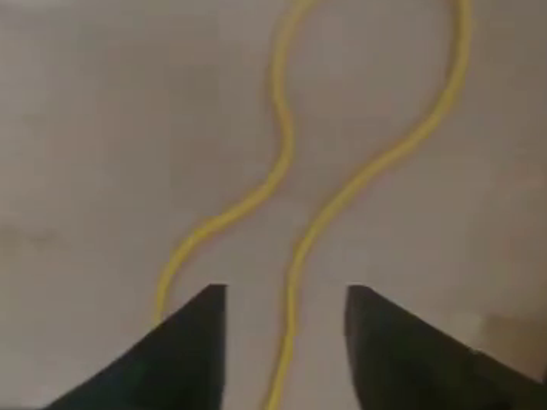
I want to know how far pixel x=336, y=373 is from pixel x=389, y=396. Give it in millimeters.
60

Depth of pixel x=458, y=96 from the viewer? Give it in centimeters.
13

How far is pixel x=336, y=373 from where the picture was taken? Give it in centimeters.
15

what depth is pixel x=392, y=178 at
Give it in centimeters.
13

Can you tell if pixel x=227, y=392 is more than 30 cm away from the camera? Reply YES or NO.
NO

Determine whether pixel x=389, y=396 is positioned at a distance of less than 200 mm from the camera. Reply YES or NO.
YES

